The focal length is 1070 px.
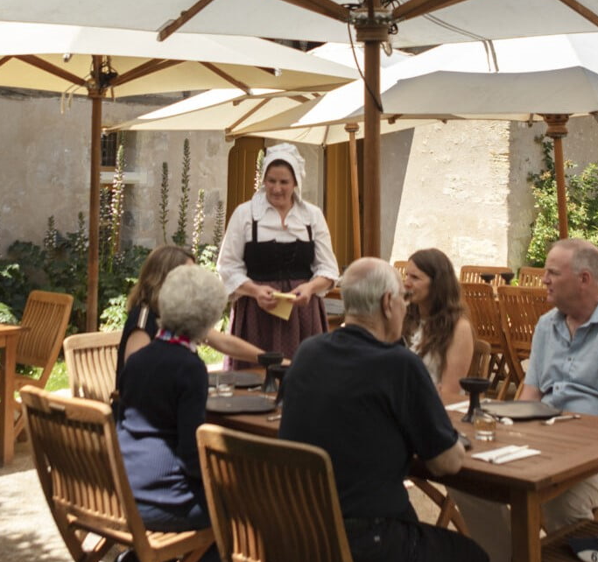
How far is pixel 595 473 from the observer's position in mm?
3269

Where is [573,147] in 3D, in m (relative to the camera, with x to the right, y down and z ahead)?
(3.59, -1.75, 14.17)

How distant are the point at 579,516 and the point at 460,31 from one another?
8.25 feet

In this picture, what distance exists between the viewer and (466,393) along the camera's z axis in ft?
14.6

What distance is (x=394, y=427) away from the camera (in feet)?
9.66

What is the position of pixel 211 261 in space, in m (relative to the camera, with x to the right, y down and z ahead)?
(-1.01, -0.23, 12.35)

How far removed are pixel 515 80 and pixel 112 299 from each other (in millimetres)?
5009

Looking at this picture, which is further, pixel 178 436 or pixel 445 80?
pixel 445 80

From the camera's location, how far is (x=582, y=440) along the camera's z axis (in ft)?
11.3

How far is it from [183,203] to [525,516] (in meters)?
10.1

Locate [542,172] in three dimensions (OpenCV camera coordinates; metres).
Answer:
(3.11, -1.40, 13.84)

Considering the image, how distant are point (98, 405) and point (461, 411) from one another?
4.58 ft

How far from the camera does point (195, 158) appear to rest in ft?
43.4

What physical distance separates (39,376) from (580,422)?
18.3ft

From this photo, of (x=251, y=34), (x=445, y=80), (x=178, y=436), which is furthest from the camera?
(x=445, y=80)

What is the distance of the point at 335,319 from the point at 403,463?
11.7 ft

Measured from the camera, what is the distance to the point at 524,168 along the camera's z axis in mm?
13576

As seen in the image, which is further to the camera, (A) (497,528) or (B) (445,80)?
(B) (445,80)

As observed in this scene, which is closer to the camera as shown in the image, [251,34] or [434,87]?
[251,34]

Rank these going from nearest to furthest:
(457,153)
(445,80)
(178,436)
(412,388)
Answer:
(412,388)
(178,436)
(445,80)
(457,153)

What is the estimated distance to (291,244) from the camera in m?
5.57

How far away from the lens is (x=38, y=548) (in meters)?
4.71

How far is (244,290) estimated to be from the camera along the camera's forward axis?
534 cm
